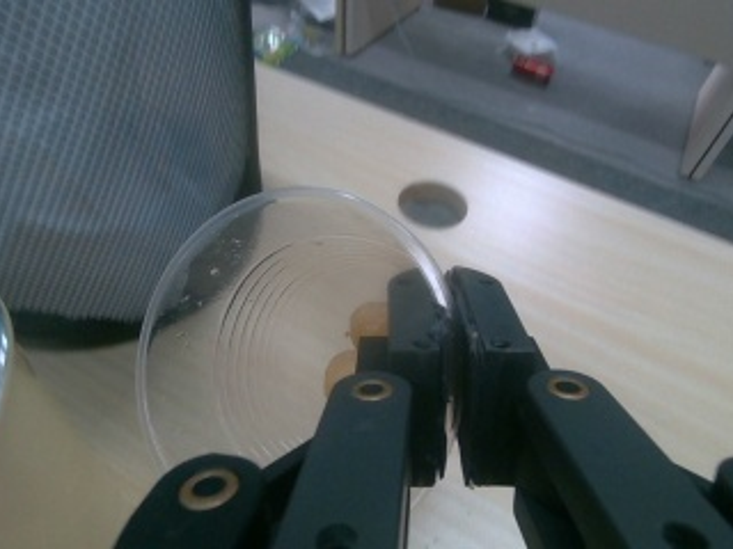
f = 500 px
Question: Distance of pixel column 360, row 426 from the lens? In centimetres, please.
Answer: I'd estimate 6.3 cm.

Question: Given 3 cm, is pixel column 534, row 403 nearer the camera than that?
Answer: No

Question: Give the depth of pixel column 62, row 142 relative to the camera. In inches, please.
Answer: Maybe 7.4 in.

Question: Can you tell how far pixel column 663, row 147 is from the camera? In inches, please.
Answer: Maybe 58.2 in.

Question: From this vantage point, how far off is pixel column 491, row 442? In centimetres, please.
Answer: Somewhere near 7.7 cm.

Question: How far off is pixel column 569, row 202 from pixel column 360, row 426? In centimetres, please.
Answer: Looks like 34.5 cm.

